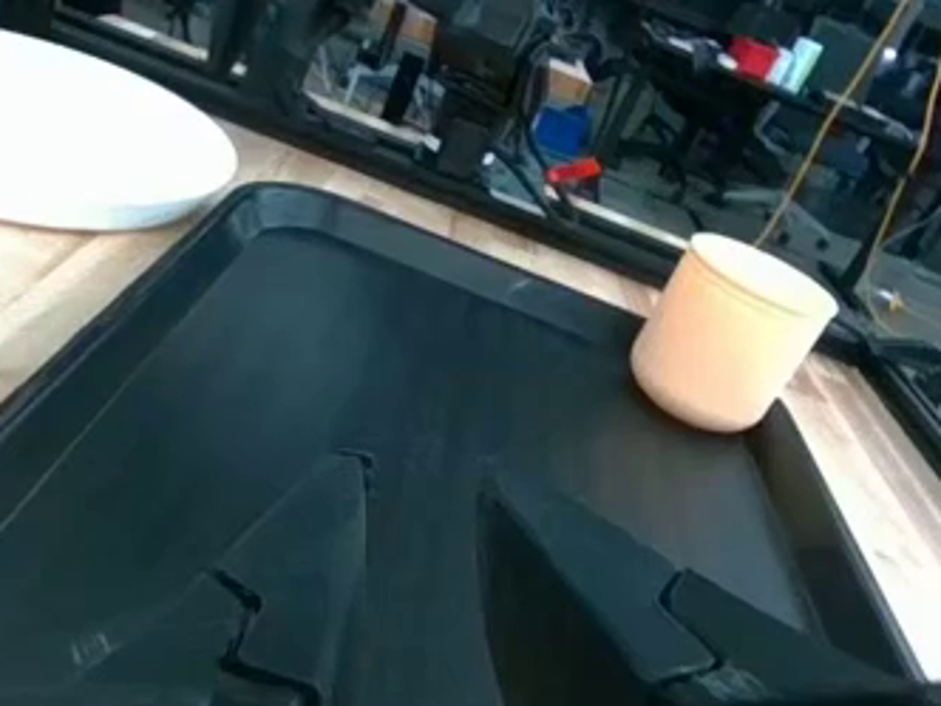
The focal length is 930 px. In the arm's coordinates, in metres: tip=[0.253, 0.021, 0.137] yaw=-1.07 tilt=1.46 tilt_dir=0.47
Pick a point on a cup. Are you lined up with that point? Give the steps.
Cup: pixel (738, 321)
Spot straight below the gripper: below the image
Error right in the image ≈ 0.228 m
Error up in the image ≈ 0.360 m
Image right, in the arm's axes = (cos(yaw), sin(yaw)) = (cos(-1.07), sin(-1.07)) = (0.480, -0.877)
Image up, in the arm's axes = (-sin(yaw), cos(yaw)) = (0.877, 0.480)
Move = error right * image right + error up * image up = 0.228 * (0.480, -0.877) + 0.360 * (0.877, 0.480) = (0.425, -0.027) m
Goal = tip + move = (0.253, 0.021) + (0.425, -0.027) = (0.678, -0.006) m
Length of the move = sqrt(0.425^2 + (-0.027)^2) = 0.426 m
Lined up (within 0.02 m)? 0.426 >= 0.02, so no
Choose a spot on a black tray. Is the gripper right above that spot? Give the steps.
Black tray: pixel (321, 335)
Spot straight below the gripper: below the image
Error right in the image ≈ 0.014 m
Error up in the image ≈ 0.329 m
Image right, in the arm's axes = (cos(yaw), sin(yaw)) = (cos(-1.07), sin(-1.07)) = (0.480, -0.877)
Image up, in the arm's axes = (-sin(yaw), cos(yaw)) = (0.877, 0.480)
Move = error right * image right + error up * image up = 0.014 * (0.480, -0.877) + 0.329 * (0.877, 0.480) = (0.295, 0.146) m
Goal = tip + move = (0.253, 0.021) + (0.295, 0.146) = (0.548, 0.167) m
Length of the move = sqrt(0.295^2 + 0.146^2) = 0.329 m
Lined up (within 0.02 m)? 0.329 >= 0.02, so no
